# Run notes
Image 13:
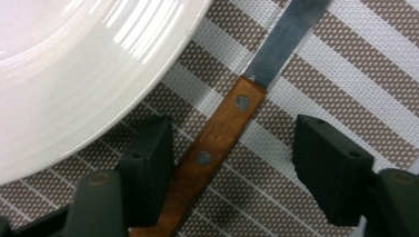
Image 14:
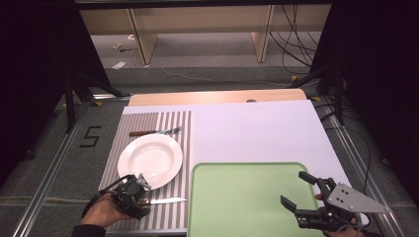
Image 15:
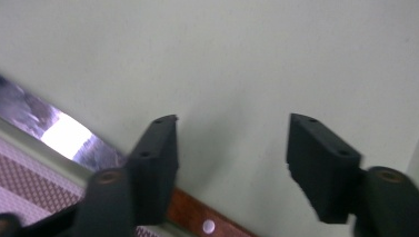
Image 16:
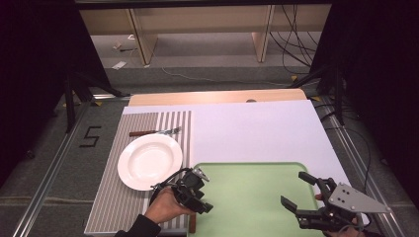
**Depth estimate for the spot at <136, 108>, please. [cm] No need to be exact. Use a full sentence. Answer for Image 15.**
The distance between the lens and the spot at <136, 108> is 13 centimeters.

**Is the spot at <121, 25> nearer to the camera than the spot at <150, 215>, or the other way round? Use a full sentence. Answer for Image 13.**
Of the spot at <150, 215> and the spot at <121, 25>, the one in front from the camera's view is the spot at <150, 215>.

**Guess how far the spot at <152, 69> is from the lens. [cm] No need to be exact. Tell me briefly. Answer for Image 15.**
The depth of the spot at <152, 69> is 13 centimeters.

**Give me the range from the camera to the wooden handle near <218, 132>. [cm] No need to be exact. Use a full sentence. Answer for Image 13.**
The estimated depth of the wooden handle near <218, 132> from the camera is 11 centimeters.

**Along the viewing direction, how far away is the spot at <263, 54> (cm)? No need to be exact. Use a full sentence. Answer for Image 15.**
The camera is separated from the spot at <263, 54> by 15 centimeters.

